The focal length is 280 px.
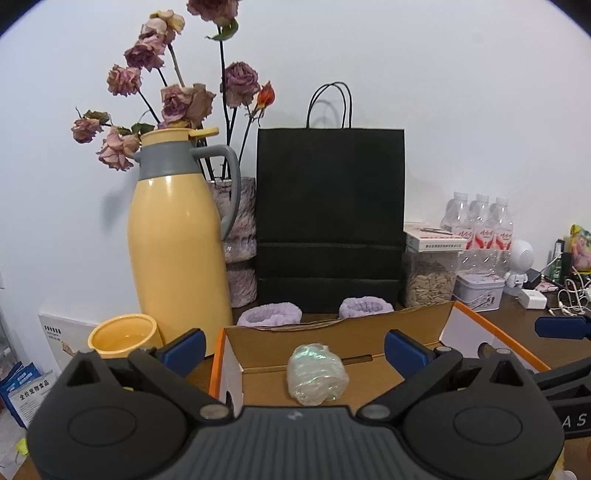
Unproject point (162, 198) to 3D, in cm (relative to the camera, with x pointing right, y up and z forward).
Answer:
(-16.4, 8.4, 30.2)

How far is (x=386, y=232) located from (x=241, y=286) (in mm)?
280

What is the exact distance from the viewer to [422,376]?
75 millimetres

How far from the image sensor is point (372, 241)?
0.456 meters

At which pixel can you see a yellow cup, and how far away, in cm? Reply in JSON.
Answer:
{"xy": [124, 334], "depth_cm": 30.8}

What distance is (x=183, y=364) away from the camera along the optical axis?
114mm

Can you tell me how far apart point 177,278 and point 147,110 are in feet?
1.546

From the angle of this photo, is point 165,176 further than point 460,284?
No

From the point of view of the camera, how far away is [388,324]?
1.124ft

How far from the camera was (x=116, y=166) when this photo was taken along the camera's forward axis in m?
0.329

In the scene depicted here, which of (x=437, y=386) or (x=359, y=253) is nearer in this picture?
(x=437, y=386)

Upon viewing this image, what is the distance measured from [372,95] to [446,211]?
298mm

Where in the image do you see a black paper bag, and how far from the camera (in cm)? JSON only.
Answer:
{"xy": [329, 222], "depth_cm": 45.7}

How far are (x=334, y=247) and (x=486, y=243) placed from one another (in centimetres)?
35.5

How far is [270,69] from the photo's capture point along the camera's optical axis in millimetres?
469

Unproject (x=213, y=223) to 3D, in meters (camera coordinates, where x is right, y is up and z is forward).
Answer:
(-0.107, 0.057, 0.345)

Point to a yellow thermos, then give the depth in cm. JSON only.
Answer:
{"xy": [177, 236], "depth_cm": 31.1}

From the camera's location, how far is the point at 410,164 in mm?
514

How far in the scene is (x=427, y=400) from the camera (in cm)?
6.0

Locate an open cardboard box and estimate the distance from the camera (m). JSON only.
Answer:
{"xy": [462, 325], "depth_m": 0.332}

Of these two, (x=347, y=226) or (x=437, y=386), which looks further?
(x=347, y=226)
